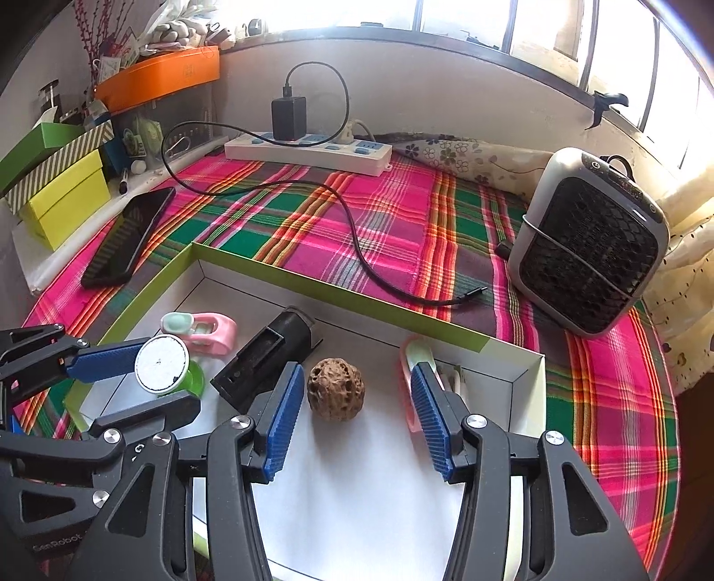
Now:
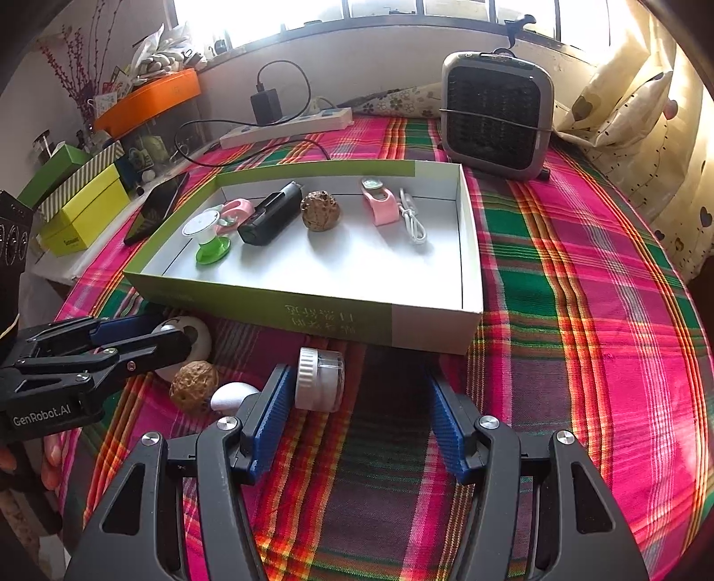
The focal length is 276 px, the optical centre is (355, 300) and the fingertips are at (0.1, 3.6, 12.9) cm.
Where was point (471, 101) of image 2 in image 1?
[570, 229]
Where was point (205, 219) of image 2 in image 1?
[166, 361]
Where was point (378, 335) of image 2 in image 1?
out of view
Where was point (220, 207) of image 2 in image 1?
[190, 318]
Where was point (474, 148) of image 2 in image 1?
[548, 288]
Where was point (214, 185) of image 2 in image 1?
[190, 254]
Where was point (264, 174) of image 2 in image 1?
[260, 271]
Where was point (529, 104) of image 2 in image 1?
[636, 260]
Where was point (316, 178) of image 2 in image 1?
[336, 307]
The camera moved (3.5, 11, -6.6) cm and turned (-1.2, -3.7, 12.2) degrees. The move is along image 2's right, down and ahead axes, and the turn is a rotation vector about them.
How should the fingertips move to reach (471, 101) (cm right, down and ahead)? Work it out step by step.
Same point in image 1: (570, 229)
Lens distortion: too large to triangulate
Depth by eye ~ 19.9 cm
Right of the camera ~ 11.3 cm
Down from the camera ~ -19.3 cm
Offset = (right, down, depth) - fingertips = (11.3, -19.3, 19.9) - (0.1, 3.6, 12.9) = (11.2, -22.9, 7.0) cm
Would closing now pinch that exact spot? no
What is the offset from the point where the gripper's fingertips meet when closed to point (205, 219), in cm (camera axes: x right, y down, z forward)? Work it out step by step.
Same point in image 1: (166, 361)
Lens distortion: too large to triangulate
Depth by eye ~ 18.3 cm
Right of the camera ~ -11.6 cm
Down from the camera ~ -6.2 cm
Offset = (right, down, depth) - fingertips = (-11.6, -6.2, 18.3) - (0.1, 3.6, 12.9) = (-11.7, -9.8, 5.4) cm
Would closing now pinch that exact spot? no
